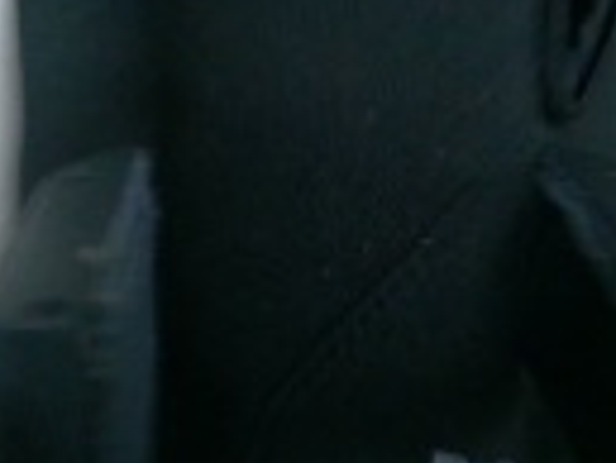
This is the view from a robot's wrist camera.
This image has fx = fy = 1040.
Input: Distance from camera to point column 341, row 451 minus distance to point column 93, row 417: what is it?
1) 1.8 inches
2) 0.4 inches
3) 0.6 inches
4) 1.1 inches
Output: 4
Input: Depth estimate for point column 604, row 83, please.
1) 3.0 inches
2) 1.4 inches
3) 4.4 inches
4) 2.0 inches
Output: 3
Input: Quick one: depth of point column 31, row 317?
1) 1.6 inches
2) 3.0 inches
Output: 2
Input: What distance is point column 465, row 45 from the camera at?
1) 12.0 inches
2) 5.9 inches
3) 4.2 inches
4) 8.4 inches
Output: 3
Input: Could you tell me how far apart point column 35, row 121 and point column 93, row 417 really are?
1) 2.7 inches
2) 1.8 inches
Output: 2
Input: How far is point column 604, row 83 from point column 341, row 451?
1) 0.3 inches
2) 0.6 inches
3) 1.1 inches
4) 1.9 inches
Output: 4
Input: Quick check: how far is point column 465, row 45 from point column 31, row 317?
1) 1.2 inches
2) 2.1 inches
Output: 2
